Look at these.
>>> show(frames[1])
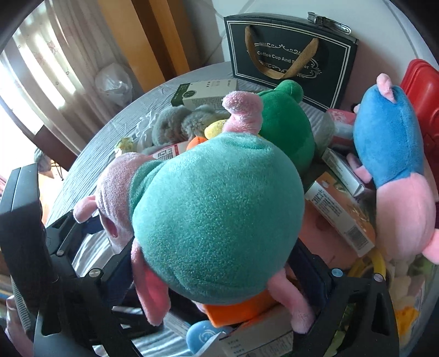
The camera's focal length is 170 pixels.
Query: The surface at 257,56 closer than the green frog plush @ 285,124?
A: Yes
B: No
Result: B: No
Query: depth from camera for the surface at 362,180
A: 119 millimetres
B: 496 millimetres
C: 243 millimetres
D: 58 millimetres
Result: A: 119 millimetres
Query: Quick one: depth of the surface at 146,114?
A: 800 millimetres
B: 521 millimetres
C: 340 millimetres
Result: C: 340 millimetres
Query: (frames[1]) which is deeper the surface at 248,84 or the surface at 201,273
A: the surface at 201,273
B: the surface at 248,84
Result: B: the surface at 248,84
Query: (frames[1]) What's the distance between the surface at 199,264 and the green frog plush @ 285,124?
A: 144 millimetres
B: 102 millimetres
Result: A: 144 millimetres
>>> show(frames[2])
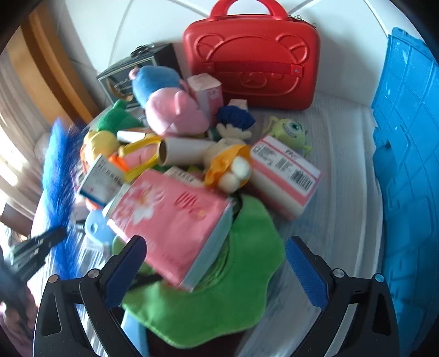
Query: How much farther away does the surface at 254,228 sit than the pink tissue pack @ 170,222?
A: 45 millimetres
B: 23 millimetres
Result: A: 45 millimetres
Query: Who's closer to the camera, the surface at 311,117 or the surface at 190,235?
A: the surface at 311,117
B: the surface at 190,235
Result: B: the surface at 190,235
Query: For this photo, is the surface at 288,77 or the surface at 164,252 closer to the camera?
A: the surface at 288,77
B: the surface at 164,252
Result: B: the surface at 164,252
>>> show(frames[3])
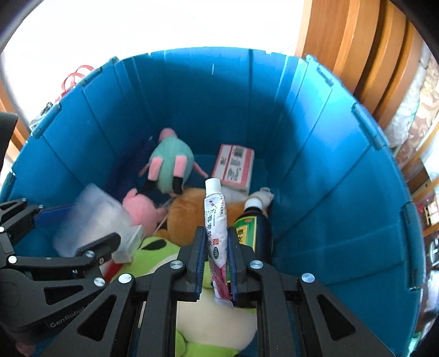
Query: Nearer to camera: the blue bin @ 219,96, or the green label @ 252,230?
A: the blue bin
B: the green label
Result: B: the green label
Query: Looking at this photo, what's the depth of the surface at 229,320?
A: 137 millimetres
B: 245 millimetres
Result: A: 137 millimetres
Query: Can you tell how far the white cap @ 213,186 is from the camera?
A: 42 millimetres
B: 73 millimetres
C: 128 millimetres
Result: C: 128 millimetres
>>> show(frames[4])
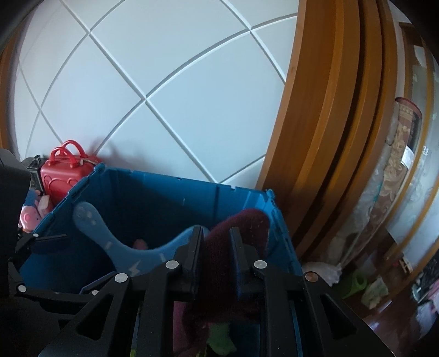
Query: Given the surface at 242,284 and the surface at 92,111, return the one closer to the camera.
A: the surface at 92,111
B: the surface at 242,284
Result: B: the surface at 242,284
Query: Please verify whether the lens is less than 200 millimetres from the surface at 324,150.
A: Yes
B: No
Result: B: No
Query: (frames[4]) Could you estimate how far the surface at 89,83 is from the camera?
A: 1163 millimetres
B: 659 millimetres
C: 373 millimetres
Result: C: 373 millimetres
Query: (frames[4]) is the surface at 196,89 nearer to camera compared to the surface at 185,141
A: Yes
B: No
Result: A: Yes
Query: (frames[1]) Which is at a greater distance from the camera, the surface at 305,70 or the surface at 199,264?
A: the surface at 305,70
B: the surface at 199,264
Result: A: the surface at 305,70
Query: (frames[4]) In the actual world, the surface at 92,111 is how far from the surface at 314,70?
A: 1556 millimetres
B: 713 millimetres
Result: B: 713 millimetres
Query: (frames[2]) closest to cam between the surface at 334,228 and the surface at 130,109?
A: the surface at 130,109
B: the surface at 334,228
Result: B: the surface at 334,228
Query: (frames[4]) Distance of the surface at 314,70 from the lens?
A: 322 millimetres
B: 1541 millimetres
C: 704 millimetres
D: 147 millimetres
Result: A: 322 millimetres
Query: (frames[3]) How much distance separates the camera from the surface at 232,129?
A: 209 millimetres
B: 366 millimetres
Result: B: 366 millimetres
